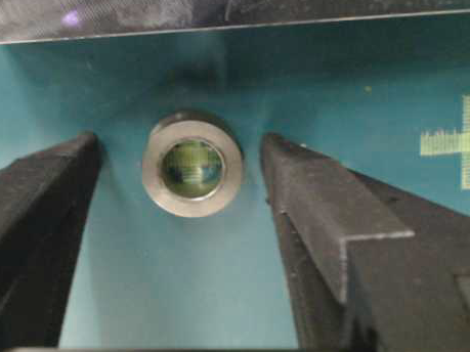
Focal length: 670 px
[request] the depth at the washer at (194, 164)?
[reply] 17.2 cm
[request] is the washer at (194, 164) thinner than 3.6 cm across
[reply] yes
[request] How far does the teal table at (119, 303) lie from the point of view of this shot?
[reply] 18.3 cm
